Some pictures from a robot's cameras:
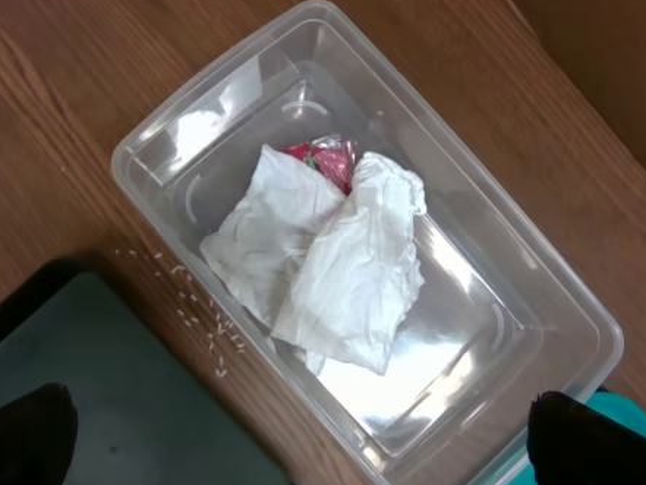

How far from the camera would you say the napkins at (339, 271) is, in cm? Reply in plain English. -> The picture puts the napkins at (339, 271) at a depth of 34.1 cm.
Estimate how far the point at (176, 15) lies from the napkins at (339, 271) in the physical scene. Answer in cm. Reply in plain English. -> The distance of the napkins at (339, 271) from the point at (176, 15) is about 27.0 cm.
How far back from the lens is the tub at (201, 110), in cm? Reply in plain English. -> The camera is separated from the tub at (201, 110) by 32.4 cm.
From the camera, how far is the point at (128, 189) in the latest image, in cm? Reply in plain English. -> The point at (128, 189) in the latest image is at a depth of 28.8 cm.
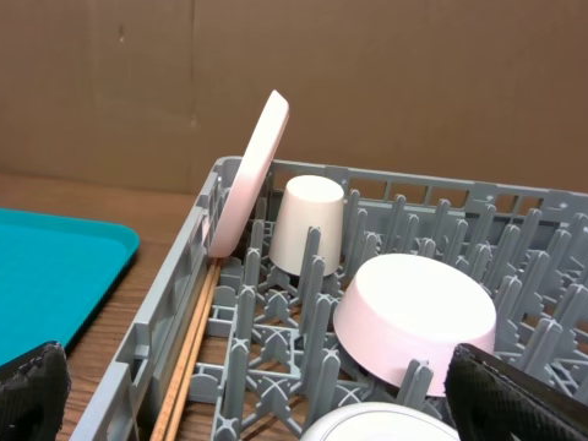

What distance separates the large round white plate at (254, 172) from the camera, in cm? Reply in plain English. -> From the look of it, the large round white plate at (254, 172) is 32.6 cm from the camera.
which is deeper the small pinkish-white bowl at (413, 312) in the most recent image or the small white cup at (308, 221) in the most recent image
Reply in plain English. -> In terms of distance to the camera, between the small pinkish-white bowl at (413, 312) in the most recent image and the small white cup at (308, 221) in the most recent image the larger belongs to the small white cup.
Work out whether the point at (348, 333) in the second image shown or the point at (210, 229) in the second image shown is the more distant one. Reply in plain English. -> Between the point at (348, 333) in the second image shown and the point at (210, 229) in the second image shown, the greater distance from the camera belongs to the point at (210, 229) in the second image shown.
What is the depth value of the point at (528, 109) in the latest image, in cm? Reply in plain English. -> The range from the camera to the point at (528, 109) in the latest image is 57.2 cm.
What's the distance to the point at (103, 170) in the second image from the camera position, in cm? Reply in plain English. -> The distance from the camera to the point at (103, 170) in the second image comes out to 61.3 cm.
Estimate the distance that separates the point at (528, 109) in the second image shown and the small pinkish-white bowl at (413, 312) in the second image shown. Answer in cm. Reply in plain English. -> The point at (528, 109) in the second image shown and the small pinkish-white bowl at (413, 312) in the second image shown sit about 44.0 cm from each other.
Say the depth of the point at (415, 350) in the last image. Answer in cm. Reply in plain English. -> The point at (415, 350) in the last image lies at roughly 26.2 cm from the camera.
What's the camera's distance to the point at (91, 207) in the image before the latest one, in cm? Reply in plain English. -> The z-distance from the camera to the point at (91, 207) in the image before the latest one is 38.4 cm.
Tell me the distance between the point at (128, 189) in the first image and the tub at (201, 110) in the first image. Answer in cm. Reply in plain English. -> A straight line from the point at (128, 189) in the first image to the tub at (201, 110) in the first image would be 7.8 cm long.
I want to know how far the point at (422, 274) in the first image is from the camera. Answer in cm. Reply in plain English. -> The range from the camera to the point at (422, 274) in the first image is 40.8 cm.
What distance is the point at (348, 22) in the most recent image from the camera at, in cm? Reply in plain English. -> The point at (348, 22) in the most recent image sits 52.0 cm from the camera.
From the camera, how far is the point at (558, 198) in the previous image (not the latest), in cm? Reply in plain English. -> Seen from the camera, the point at (558, 198) in the previous image (not the latest) lies at a depth of 43.6 cm.
